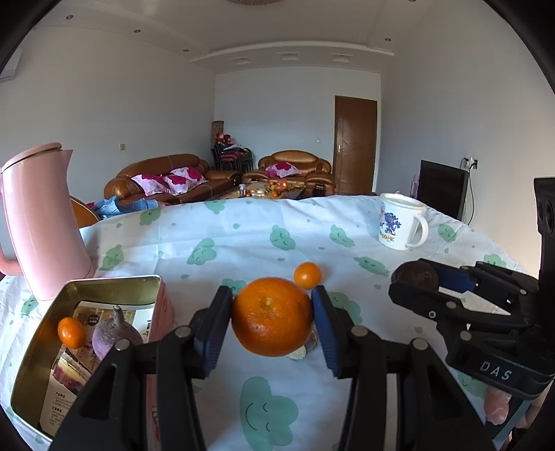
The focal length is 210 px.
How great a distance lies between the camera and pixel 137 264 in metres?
0.303

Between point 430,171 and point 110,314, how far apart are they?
2125 millimetres

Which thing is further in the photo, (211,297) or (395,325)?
(211,297)

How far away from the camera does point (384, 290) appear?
25.8cm

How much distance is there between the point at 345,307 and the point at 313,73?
468.7cm

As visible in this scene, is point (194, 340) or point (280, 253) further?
point (280, 253)

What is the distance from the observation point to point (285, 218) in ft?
1.366

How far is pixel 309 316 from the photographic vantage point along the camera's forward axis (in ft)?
0.344

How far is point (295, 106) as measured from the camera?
12.123 ft

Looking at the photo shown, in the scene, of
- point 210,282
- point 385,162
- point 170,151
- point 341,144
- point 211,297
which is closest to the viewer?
point 211,297

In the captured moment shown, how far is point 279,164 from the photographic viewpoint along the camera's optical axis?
3.512 meters

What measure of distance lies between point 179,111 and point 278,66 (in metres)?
2.270

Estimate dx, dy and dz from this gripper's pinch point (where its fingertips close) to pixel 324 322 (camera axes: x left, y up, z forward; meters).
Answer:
(-0.025, -0.004, -0.041)

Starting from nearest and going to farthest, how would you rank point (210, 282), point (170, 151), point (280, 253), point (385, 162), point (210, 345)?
point (210, 345)
point (210, 282)
point (280, 253)
point (170, 151)
point (385, 162)

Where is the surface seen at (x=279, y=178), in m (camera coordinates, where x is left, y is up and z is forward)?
(-0.120, 0.952, 3.319)

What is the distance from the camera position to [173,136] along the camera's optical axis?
3.042 metres

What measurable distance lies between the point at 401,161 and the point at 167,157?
359.4 centimetres

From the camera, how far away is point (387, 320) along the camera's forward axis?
0.207 metres

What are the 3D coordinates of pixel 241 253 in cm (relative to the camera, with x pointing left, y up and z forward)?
(4.9, -2.6, 34.9)

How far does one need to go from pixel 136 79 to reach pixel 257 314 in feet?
11.401

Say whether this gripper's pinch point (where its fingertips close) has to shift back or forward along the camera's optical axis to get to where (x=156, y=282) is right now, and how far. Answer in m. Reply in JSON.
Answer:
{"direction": "forward", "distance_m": 0.075}

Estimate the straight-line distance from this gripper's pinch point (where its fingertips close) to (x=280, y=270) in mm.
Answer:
179

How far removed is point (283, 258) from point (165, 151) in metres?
3.424

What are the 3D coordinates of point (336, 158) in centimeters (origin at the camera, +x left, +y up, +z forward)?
(-131.9, 159.5, 395.3)

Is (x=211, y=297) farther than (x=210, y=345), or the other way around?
(x=211, y=297)

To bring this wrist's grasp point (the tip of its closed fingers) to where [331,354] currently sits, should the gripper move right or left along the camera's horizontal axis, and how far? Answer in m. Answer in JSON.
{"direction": "right", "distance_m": 0.024}

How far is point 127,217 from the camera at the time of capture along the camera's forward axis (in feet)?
1.152
